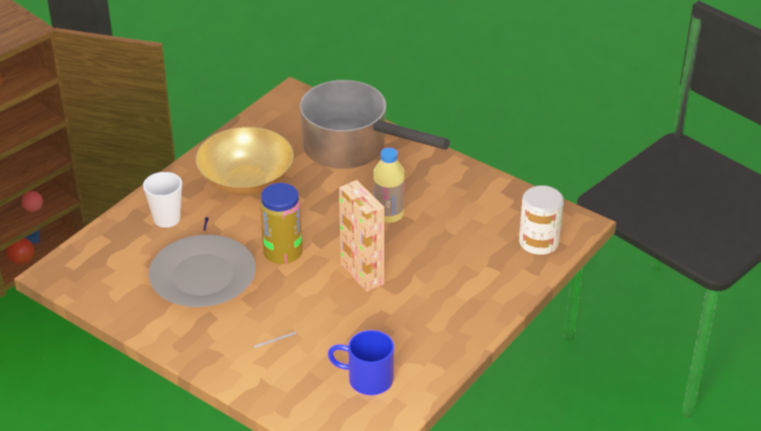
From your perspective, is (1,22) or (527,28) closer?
(1,22)

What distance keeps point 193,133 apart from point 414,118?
0.687 metres

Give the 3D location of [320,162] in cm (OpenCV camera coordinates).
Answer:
(-11.8, -10.4, 288.7)

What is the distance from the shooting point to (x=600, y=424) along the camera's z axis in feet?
11.836

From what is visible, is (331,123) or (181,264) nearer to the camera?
(181,264)

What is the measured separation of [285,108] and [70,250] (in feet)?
1.903

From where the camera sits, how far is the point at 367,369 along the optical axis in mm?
2384

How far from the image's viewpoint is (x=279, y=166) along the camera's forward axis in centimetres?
285.6

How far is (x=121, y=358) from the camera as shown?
377.6 centimetres

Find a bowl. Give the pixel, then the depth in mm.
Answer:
(244, 160), 2889 mm

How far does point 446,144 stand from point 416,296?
322 mm

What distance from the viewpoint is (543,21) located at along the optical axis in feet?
16.358

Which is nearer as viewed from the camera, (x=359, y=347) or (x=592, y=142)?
(x=359, y=347)

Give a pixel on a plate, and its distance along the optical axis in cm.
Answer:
(202, 270), 264.9 cm

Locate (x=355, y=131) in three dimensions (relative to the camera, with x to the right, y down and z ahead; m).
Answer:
(-0.048, -0.162, 2.822)

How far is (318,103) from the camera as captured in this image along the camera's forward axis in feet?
9.693

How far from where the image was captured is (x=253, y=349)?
250.3 centimetres

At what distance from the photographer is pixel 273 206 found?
2576mm

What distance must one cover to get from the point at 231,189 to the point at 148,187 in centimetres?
15.6
